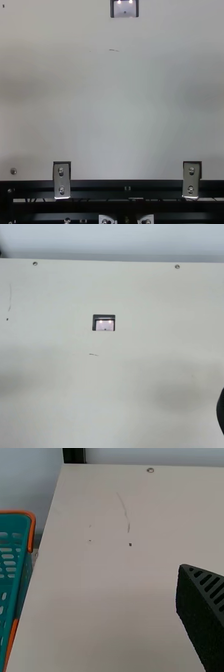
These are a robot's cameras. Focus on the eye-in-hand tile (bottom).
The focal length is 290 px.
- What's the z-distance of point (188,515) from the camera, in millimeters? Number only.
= 457
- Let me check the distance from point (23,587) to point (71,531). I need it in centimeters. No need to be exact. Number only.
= 11
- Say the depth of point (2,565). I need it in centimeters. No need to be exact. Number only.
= 61
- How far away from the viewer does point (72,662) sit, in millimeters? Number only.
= 291
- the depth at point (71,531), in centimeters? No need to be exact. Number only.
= 43
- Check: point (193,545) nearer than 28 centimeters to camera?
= no
